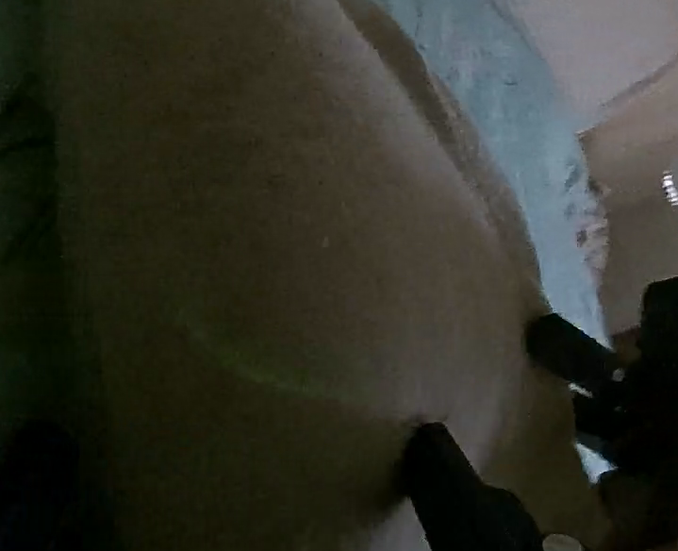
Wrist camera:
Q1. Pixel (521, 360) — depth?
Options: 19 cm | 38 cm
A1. 19 cm

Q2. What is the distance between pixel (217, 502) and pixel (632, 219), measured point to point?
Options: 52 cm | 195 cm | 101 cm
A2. 195 cm

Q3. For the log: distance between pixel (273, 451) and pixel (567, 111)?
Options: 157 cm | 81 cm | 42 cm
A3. 81 cm

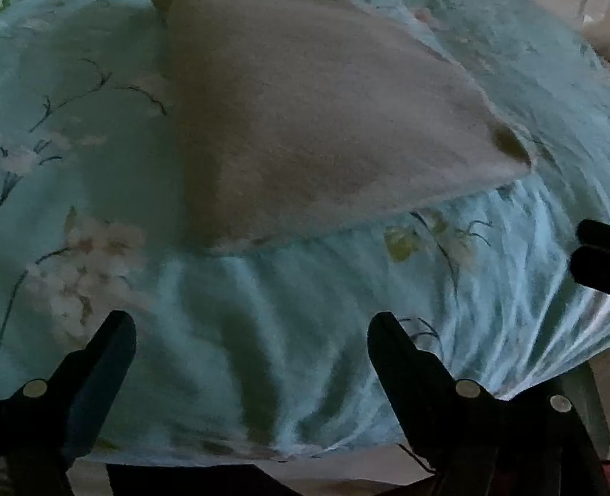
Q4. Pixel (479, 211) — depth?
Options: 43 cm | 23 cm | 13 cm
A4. 23 cm

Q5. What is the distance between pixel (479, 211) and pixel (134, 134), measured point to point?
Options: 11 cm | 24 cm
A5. 24 cm

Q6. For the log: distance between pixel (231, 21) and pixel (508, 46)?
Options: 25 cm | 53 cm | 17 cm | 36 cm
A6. 53 cm

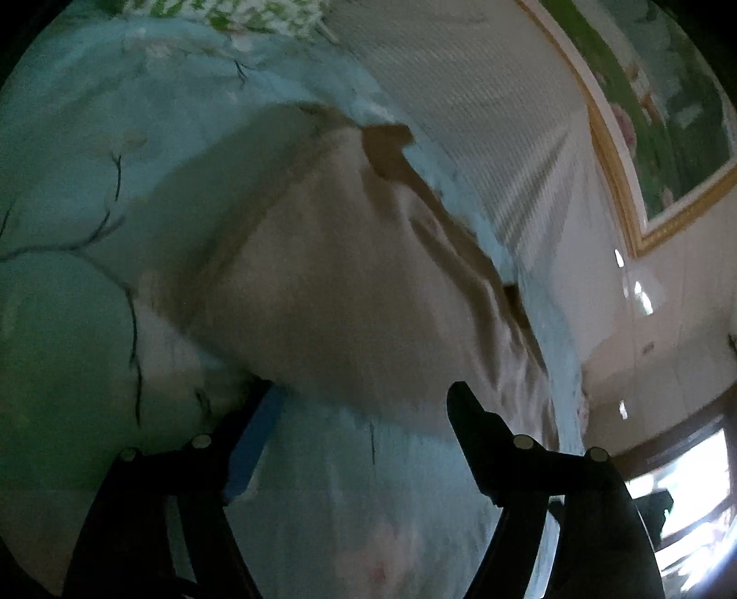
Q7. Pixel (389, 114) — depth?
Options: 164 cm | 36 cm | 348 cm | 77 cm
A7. 36 cm

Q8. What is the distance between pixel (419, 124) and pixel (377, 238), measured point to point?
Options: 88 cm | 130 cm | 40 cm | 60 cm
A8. 40 cm

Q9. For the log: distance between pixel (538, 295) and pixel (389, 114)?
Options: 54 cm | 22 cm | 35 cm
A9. 54 cm

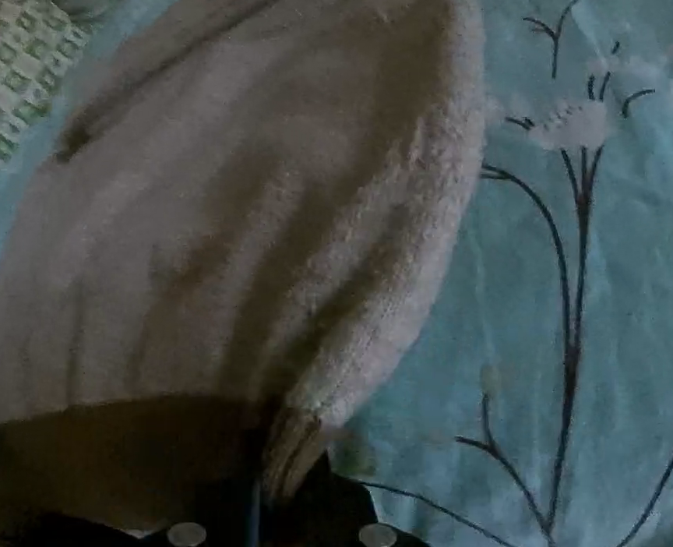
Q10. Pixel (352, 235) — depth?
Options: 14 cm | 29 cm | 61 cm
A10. 14 cm

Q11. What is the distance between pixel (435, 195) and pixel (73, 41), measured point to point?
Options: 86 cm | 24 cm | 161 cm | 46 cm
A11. 86 cm

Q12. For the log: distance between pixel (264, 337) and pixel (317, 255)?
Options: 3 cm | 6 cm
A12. 3 cm

